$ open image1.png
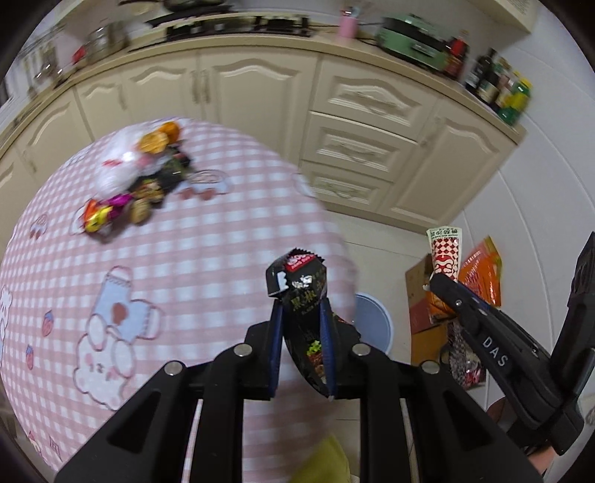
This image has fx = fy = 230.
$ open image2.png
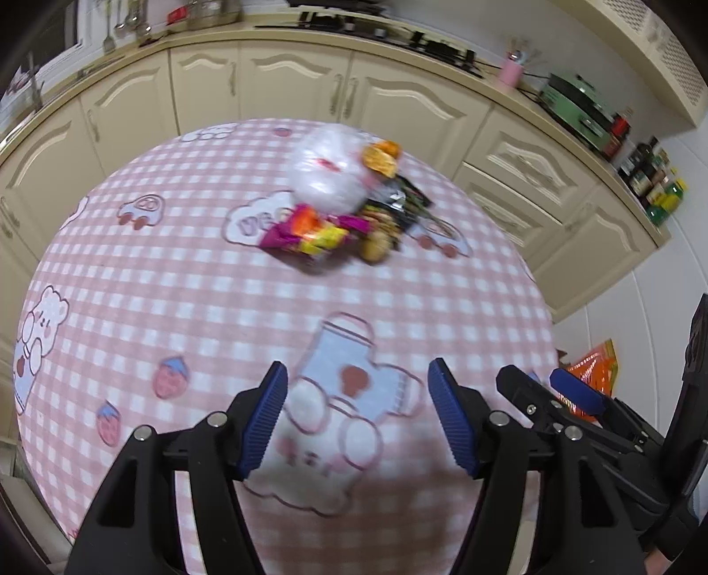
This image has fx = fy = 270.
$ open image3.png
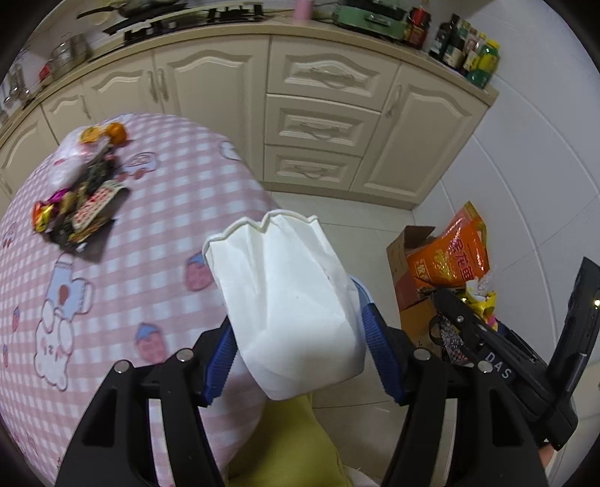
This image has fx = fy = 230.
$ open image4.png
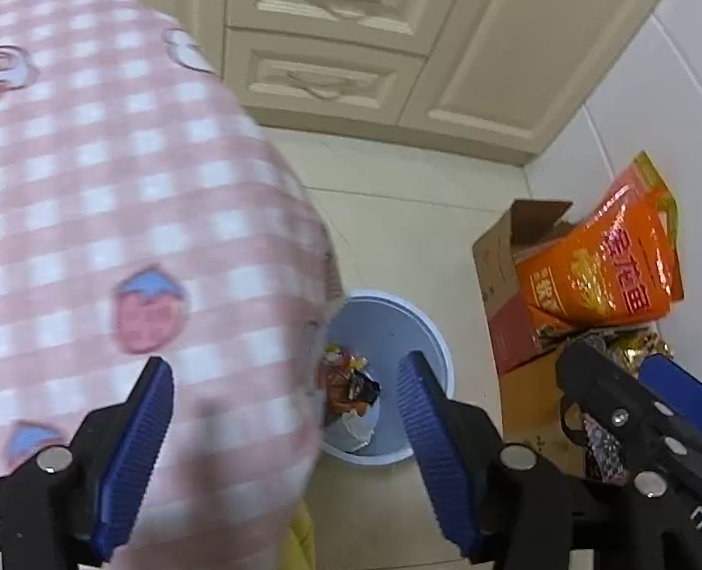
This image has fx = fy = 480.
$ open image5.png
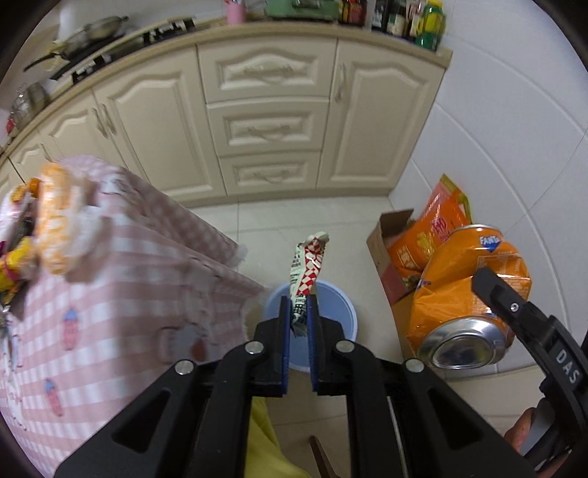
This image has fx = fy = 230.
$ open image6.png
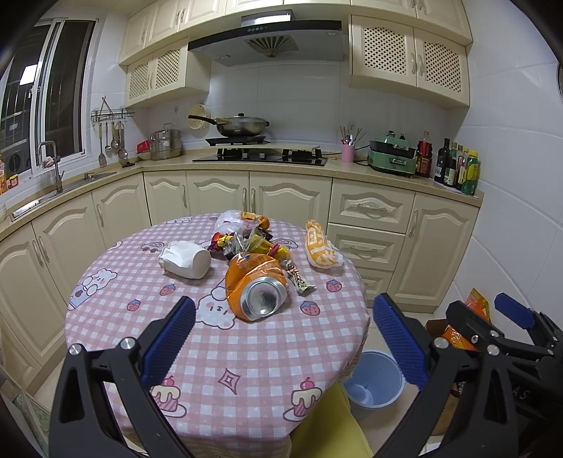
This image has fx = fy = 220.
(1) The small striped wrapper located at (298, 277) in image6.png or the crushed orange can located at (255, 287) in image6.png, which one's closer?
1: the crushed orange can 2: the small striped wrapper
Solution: 1: the crushed orange can
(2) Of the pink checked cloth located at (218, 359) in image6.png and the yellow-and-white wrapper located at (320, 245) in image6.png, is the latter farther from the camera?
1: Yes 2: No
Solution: 1: Yes
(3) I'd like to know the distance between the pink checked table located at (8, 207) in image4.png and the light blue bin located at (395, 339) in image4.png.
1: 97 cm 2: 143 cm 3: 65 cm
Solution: 3: 65 cm
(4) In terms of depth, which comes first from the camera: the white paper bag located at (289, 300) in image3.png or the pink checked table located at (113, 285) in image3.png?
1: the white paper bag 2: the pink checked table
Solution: 1: the white paper bag
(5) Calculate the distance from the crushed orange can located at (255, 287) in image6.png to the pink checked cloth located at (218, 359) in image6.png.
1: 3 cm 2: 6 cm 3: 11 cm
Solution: 3: 11 cm
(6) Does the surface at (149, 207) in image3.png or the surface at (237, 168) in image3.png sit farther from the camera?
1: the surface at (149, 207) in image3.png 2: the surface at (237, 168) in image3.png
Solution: 2: the surface at (237, 168) in image3.png
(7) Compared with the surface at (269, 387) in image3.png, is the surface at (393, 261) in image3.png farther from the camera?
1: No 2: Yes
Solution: 2: Yes
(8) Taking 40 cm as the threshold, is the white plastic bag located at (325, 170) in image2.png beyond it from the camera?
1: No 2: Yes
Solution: 1: No
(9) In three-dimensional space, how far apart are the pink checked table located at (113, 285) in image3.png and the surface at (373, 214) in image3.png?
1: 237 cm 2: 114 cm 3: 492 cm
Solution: 2: 114 cm
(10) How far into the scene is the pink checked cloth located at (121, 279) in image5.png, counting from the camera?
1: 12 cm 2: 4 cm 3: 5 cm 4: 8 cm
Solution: 1: 12 cm
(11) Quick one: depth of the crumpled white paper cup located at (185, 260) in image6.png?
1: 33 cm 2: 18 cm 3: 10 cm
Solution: 1: 33 cm
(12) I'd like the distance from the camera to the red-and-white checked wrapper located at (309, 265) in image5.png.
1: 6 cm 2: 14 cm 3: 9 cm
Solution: 2: 14 cm
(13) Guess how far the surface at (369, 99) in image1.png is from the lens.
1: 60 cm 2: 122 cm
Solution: 1: 60 cm
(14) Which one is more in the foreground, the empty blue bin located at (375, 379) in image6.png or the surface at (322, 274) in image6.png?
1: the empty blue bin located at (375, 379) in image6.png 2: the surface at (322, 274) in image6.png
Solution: 2: the surface at (322, 274) in image6.png
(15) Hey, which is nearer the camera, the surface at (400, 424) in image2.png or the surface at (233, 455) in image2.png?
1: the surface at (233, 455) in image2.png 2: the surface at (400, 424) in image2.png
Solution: 1: the surface at (233, 455) in image2.png
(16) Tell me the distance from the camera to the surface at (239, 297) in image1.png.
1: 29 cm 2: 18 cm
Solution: 2: 18 cm
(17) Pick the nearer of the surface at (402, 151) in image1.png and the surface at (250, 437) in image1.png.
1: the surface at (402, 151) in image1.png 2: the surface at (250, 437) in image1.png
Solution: 2: the surface at (250, 437) in image1.png
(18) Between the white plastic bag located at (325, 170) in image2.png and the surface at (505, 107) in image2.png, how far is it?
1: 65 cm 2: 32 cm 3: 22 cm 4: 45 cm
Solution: 1: 65 cm
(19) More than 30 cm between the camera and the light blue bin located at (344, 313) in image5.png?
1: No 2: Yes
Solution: 2: Yes
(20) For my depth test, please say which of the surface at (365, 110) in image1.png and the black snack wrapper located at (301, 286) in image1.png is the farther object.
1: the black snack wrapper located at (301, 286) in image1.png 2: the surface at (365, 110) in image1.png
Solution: 2: the surface at (365, 110) in image1.png
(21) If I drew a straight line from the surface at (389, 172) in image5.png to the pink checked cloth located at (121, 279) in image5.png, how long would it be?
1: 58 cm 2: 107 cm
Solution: 2: 107 cm
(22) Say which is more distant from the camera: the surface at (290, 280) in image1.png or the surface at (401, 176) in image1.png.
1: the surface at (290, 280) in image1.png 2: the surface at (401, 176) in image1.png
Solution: 2: the surface at (401, 176) in image1.png
